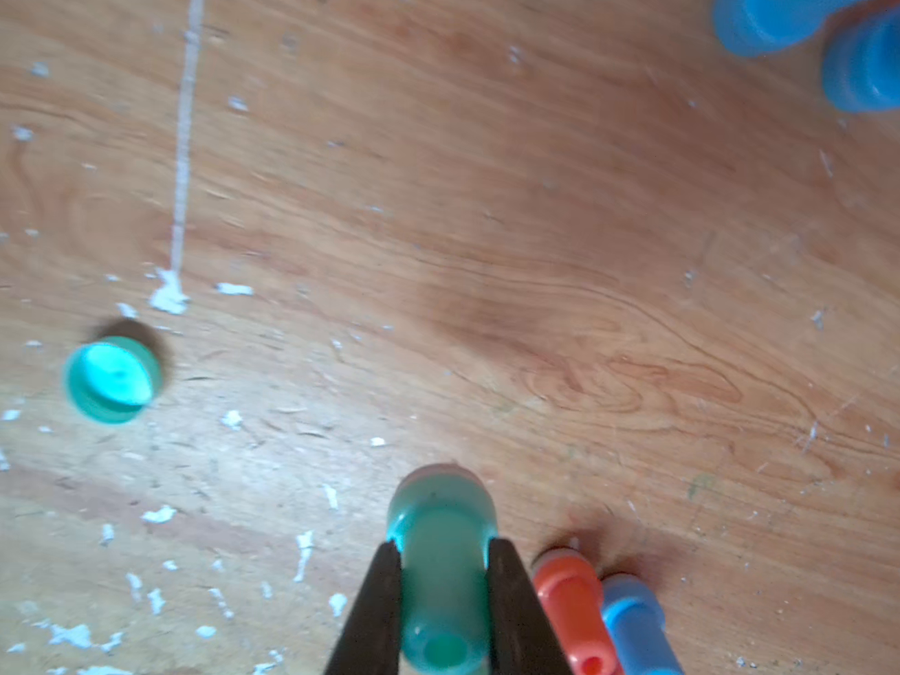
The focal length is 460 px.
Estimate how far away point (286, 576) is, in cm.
17.5
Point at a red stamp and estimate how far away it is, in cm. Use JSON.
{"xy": [577, 605], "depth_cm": 15.8}
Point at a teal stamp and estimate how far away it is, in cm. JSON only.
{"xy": [441, 511], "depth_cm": 9.6}
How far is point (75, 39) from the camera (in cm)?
13.1
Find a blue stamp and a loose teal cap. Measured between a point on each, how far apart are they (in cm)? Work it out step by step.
Blue stamp: at (637, 623), depth ≈ 16.4 cm
Loose teal cap: at (114, 381), depth ≈ 14.9 cm
Difference in the image plane ≈ 19.4 cm
Depth difference = 16.4 - 14.9 = 1.5 cm
Total distance = sqrt(difference in the image plane^2 + depth difference^2) = sqrt(19.4^2 + 1.5^2) = 19.5 cm
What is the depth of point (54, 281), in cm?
14.6
